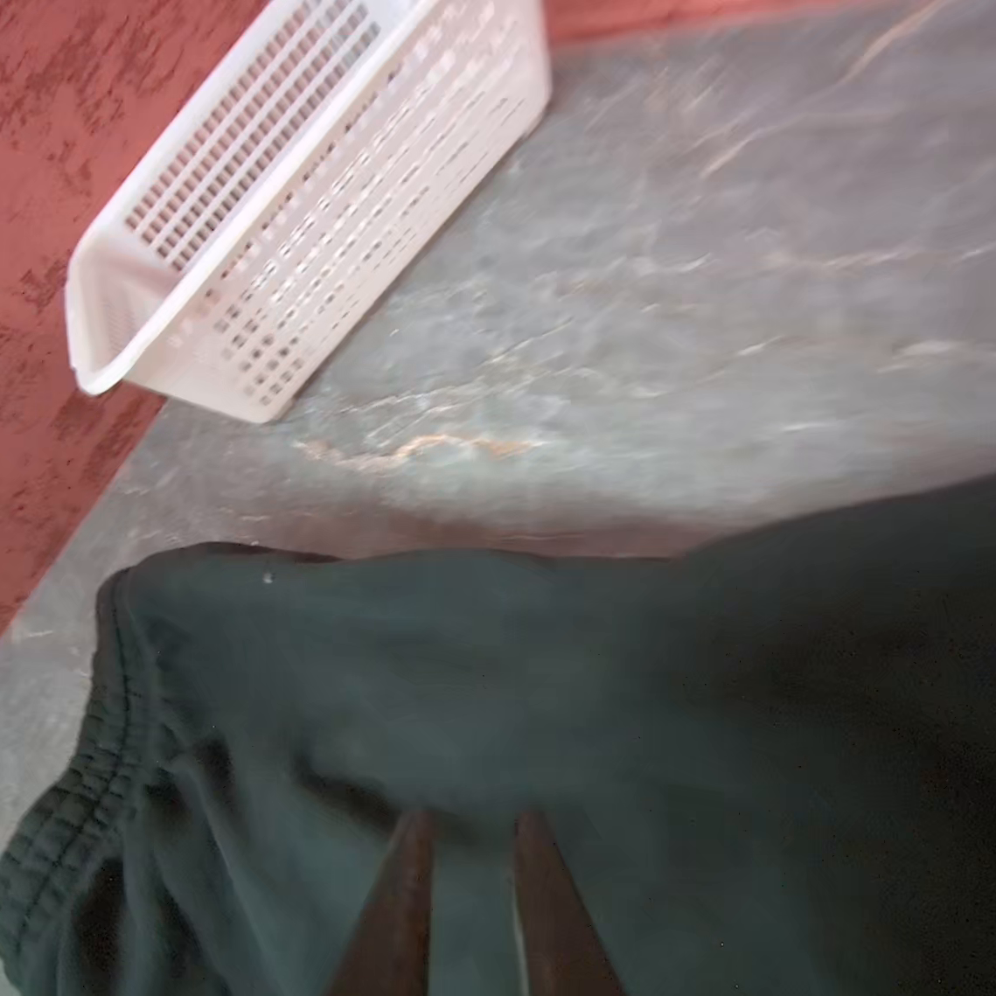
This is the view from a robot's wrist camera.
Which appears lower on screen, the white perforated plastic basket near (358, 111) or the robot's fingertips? The robot's fingertips are lower in the frame.
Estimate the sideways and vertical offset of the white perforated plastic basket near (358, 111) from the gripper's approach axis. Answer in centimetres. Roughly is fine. Move the gripper 5 cm left and 12 cm up.
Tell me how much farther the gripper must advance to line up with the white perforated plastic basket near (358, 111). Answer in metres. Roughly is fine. 0.28 m along the approach axis.
